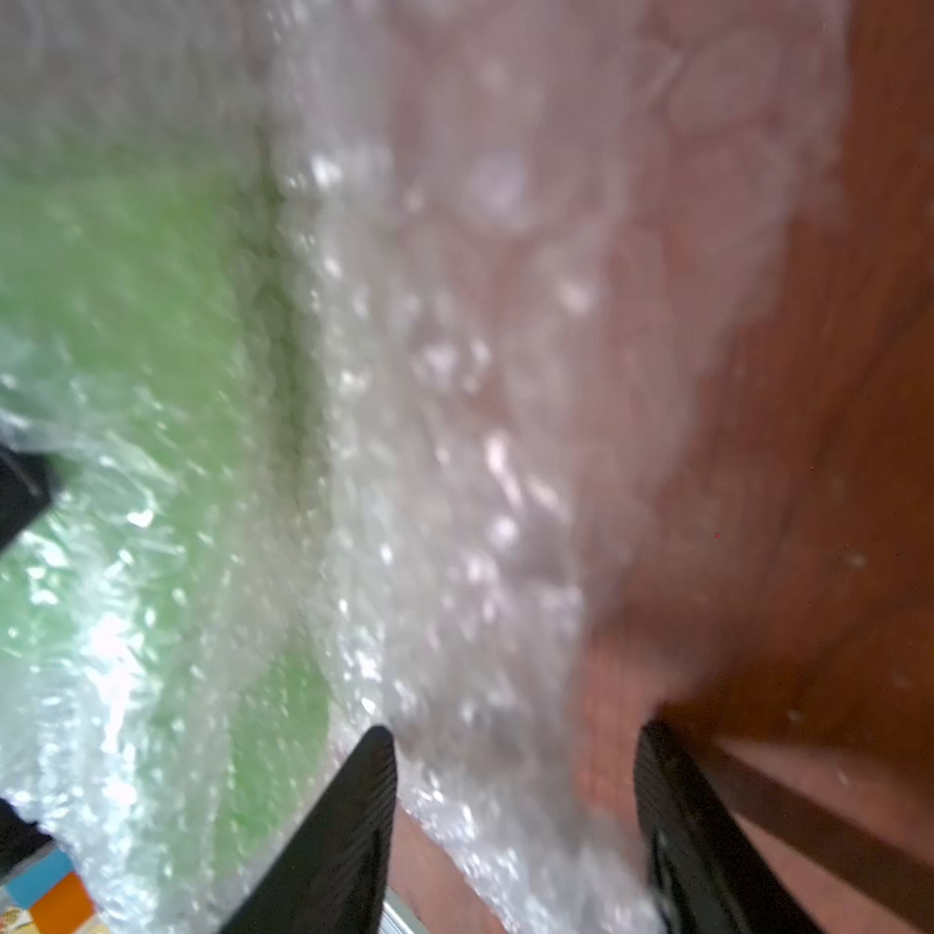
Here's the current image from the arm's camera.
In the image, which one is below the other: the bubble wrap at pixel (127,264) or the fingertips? The fingertips.
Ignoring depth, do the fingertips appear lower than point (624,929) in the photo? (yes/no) No.
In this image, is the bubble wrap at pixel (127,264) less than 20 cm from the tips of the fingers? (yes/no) Yes.
